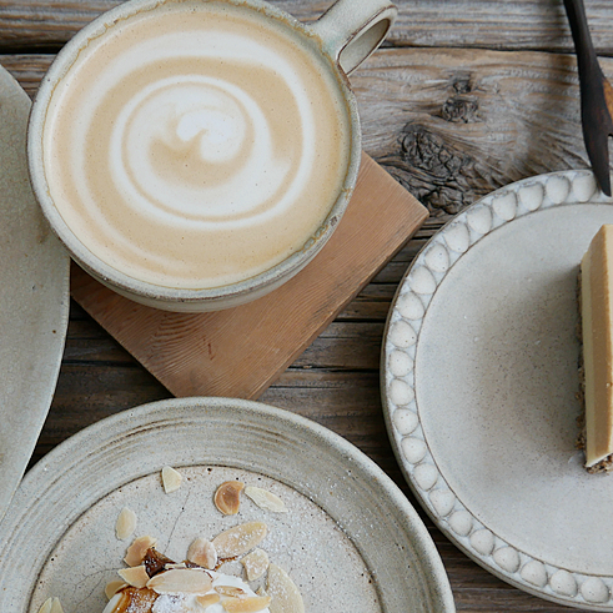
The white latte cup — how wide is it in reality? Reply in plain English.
My estimate is 101 millimetres.
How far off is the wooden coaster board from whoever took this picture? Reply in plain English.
Looks like 328 millimetres.
